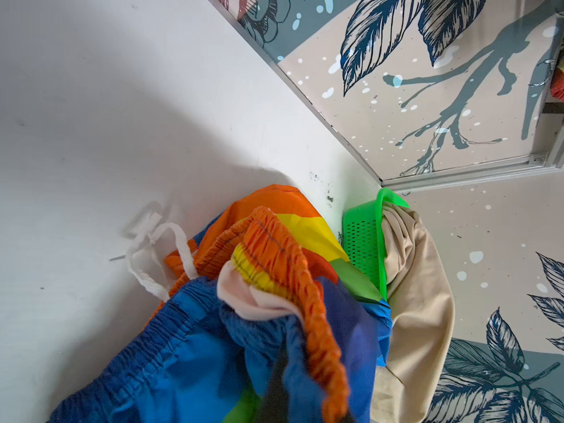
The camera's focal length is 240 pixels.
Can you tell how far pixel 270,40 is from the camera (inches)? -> Around 15.1 in.
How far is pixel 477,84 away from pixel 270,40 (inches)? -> They're about 15.4 in apart.
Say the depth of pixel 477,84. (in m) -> Around 0.413 m.
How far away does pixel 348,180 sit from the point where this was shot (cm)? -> About 56.0 cm.
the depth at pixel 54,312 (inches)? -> I'd estimate 7.1 in.
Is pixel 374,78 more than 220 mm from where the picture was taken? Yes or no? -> Yes.
